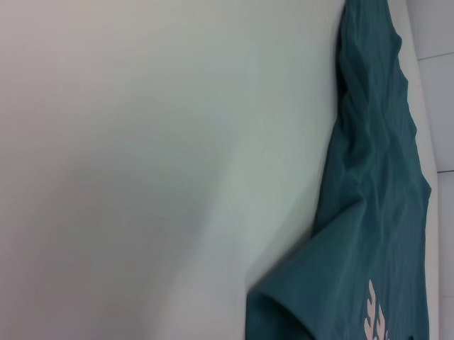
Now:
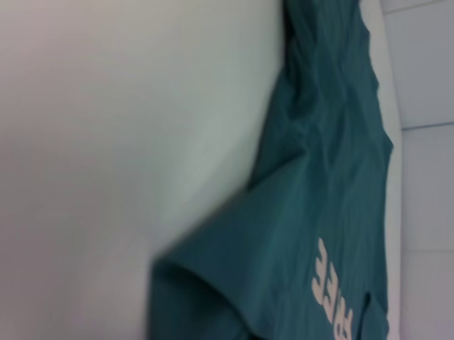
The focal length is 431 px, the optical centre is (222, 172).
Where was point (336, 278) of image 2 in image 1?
[383, 320]
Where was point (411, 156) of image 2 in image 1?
[448, 199]
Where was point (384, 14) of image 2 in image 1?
[419, 62]
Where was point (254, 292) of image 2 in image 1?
[328, 326]
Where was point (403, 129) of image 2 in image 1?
[438, 172]
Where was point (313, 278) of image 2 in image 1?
[365, 319]
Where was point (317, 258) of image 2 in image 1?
[368, 300]
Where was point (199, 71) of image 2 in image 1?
[277, 130]
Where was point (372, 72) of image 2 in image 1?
[410, 118]
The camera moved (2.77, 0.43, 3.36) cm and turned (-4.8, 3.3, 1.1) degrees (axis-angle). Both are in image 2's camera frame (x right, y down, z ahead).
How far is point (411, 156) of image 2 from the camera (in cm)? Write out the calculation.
Same point in image 1: (448, 199)
Lens distortion: small
Corrected for the turn = (448, 199) rotated by (4.8, -3.3, -1.1) degrees = (417, 159)
Parallax in x = 417 - 411 = 6 px, too small to triangulate
Depth by eye ≈ 115.9 cm
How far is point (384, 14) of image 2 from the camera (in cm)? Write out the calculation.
Same point in image 1: (419, 62)
Lens distortion: small
Corrected for the turn = (419, 62) rotated by (4.8, -3.3, -1.1) degrees = (392, 22)
Parallax in x = 392 - 384 = 8 px, too small to triangulate
Depth by eye ≈ 97.1 cm
